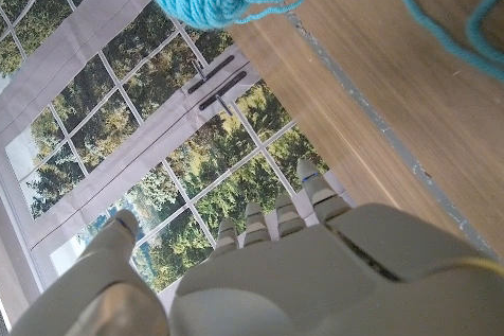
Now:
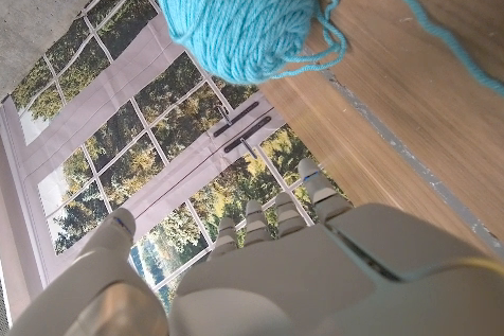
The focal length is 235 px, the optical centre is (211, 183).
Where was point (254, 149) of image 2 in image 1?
[229, 107]
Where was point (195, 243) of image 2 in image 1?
[173, 201]
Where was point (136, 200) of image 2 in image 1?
[111, 161]
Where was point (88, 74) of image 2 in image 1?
[48, 24]
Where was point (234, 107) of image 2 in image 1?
[209, 61]
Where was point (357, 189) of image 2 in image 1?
[325, 143]
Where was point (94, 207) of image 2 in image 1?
[69, 169]
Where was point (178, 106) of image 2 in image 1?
[150, 60]
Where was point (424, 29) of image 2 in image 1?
out of view
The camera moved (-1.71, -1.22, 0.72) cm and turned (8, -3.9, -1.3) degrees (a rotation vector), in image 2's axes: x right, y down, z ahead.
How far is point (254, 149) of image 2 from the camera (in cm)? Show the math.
Match in image 1: (229, 107)
Lens distortion: small, but non-square pixels can throw off triangulation
Estimated depth ≈ 53.0 cm
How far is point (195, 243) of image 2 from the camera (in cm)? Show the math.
Match in image 1: (173, 201)
Lens distortion: small
Without the rotation = (173, 201) rotated by (-8, 3.9, 1.3) degrees = (188, 234)
Parallax in y = 234 - 243 = -9 px, too small to triangulate
Estimated depth ≈ 53.7 cm
